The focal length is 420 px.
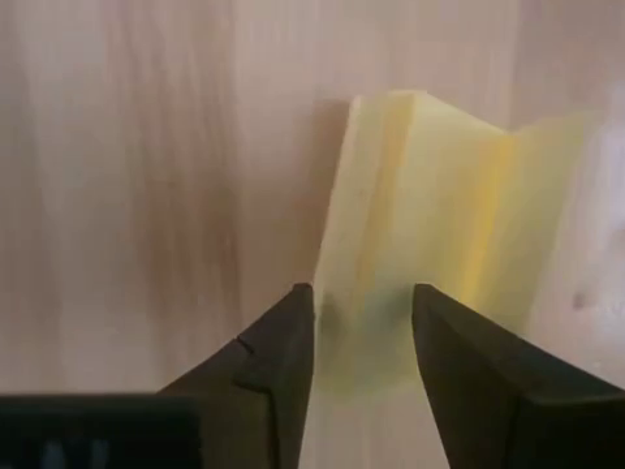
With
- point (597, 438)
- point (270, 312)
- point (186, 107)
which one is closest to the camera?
point (597, 438)

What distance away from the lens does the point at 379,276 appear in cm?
11.6

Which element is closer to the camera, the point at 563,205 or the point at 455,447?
the point at 455,447

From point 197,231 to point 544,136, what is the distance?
0.12m

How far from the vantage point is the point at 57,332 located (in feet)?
0.35

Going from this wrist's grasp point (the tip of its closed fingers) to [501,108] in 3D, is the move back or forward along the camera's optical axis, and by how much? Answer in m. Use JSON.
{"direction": "forward", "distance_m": 0.025}

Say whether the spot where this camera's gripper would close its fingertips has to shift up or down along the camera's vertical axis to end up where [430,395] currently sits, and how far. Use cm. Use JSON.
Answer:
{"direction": "down", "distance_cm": 2.0}

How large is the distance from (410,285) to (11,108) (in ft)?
0.35

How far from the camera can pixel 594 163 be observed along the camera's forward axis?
152 millimetres

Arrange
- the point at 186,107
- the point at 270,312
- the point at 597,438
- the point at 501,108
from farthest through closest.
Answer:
1. the point at 501,108
2. the point at 186,107
3. the point at 270,312
4. the point at 597,438

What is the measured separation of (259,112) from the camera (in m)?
0.11

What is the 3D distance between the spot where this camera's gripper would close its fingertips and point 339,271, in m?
0.02

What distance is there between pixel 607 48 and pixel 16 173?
184 mm

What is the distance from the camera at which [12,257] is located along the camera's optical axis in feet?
0.33

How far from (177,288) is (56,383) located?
0.04 m

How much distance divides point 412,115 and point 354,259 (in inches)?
1.66

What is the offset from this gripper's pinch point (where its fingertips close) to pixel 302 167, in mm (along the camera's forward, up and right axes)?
(9, 37, -18)

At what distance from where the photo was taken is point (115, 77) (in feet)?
0.33

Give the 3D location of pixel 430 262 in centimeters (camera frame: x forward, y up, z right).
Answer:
(12.4, -0.8, 3.5)

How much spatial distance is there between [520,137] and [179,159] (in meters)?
0.10

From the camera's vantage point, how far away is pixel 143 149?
0.343 ft

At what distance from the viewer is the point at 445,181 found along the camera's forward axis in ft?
0.39

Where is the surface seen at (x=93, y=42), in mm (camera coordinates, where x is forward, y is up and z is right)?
(97, 43, -49)

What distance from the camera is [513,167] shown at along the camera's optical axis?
0.435ft

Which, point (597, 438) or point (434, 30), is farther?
point (434, 30)

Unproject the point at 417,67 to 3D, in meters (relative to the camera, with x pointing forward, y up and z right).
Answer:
(0.122, 0.049, 0.031)

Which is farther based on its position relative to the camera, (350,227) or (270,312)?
(350,227)
